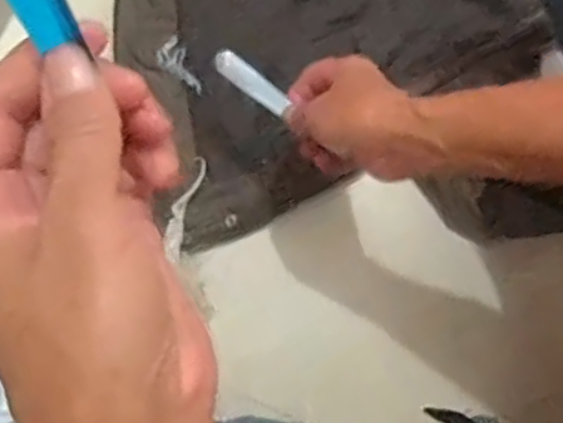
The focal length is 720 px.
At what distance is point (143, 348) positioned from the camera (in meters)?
0.187

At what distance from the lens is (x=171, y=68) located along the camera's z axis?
0.614 meters

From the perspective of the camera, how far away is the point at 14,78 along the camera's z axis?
216 millimetres

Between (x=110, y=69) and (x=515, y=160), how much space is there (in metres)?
0.241

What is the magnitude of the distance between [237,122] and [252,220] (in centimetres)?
8.4

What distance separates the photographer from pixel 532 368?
60.6cm

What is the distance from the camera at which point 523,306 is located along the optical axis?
61.0 centimetres

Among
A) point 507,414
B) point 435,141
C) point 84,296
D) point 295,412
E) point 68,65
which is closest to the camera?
point 84,296

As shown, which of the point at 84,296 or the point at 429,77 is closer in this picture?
the point at 84,296

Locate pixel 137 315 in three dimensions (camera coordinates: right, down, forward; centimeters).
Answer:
(-3.8, 2.7, 18.8)

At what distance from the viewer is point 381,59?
62.2 cm

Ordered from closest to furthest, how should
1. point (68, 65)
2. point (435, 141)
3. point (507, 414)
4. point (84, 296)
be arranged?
point (84, 296) < point (68, 65) < point (435, 141) < point (507, 414)

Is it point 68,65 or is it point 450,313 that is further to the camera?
point 450,313

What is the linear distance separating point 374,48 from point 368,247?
0.173 meters

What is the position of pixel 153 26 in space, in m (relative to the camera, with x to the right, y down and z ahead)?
(-0.113, -0.162, 0.618)

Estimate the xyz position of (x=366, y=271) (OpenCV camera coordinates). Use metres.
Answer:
(0.071, 0.050, 0.613)

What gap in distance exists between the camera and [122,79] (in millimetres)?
221

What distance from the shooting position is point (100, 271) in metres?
0.184

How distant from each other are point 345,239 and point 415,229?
0.061 metres

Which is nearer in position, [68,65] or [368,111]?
[68,65]

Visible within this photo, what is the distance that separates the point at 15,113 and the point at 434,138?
25.2 cm

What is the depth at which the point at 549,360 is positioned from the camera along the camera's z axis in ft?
1.982

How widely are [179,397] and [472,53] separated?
1.593 feet
